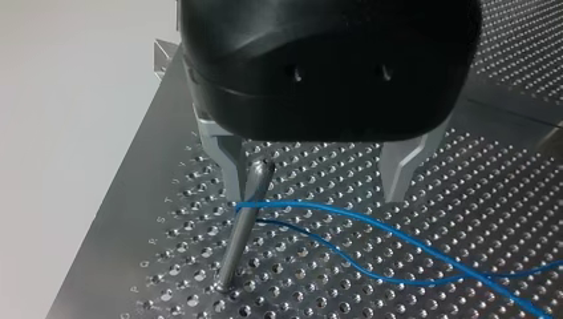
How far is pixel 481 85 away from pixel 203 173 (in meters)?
0.423

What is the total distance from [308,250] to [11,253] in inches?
8.97

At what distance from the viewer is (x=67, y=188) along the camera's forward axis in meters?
0.333

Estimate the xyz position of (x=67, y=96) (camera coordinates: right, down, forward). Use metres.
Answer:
(-0.209, -0.072, 0.387)

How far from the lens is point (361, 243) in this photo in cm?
37.2

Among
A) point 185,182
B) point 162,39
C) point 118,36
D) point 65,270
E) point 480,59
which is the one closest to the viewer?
point 65,270

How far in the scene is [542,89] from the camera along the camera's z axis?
1.995 ft

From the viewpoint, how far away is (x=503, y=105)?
55.7 cm

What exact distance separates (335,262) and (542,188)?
29.5cm

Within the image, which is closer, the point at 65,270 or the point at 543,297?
the point at 65,270

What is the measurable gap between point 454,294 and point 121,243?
0.952ft

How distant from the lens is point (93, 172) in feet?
1.138

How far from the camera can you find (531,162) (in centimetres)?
50.2

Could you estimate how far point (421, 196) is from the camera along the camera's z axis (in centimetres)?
42.5

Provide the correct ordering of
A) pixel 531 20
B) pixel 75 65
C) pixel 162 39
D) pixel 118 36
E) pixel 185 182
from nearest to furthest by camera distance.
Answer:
pixel 185 182 → pixel 75 65 → pixel 118 36 → pixel 162 39 → pixel 531 20

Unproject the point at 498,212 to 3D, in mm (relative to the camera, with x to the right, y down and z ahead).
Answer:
(230, 43, 438)

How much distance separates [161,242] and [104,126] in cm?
13.2

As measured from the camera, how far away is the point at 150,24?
1.697 feet

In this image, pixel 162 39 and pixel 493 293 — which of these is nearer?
pixel 493 293

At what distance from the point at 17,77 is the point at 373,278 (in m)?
0.382

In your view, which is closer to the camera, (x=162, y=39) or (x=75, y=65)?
(x=75, y=65)

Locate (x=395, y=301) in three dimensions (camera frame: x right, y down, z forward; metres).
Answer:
(0.093, 0.111, 0.347)

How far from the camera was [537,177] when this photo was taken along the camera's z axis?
1.599 feet
